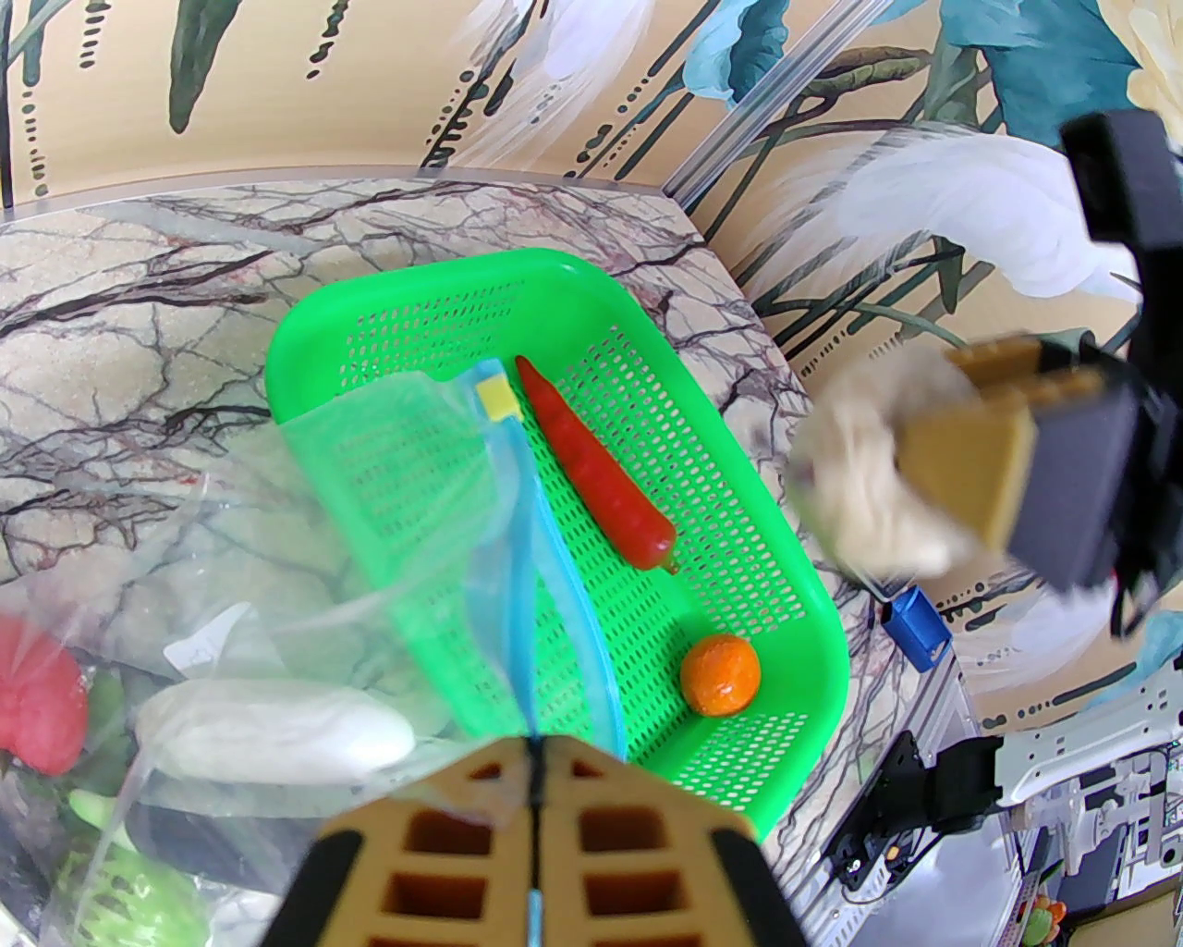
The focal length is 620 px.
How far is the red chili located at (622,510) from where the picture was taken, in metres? It's roughly 0.41 m from the lens.
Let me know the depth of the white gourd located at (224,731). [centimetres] 20 cm from the camera.
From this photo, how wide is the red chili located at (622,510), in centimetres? My estimate is 3 cm.
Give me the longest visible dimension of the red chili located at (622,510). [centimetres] It's about 15 cm long.
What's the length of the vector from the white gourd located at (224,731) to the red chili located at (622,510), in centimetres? Somewhere around 29 cm.
